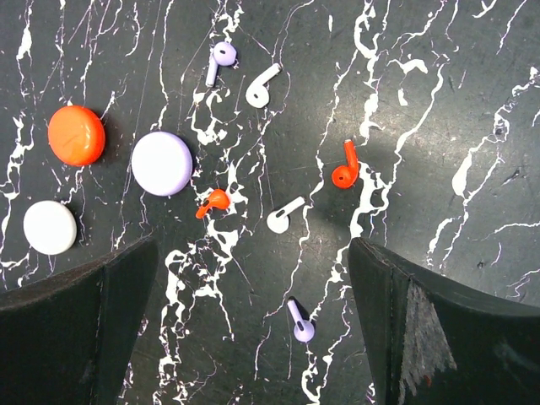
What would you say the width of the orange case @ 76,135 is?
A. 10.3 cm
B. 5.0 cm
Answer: B. 5.0 cm
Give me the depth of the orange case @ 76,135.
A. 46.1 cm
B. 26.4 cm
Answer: B. 26.4 cm
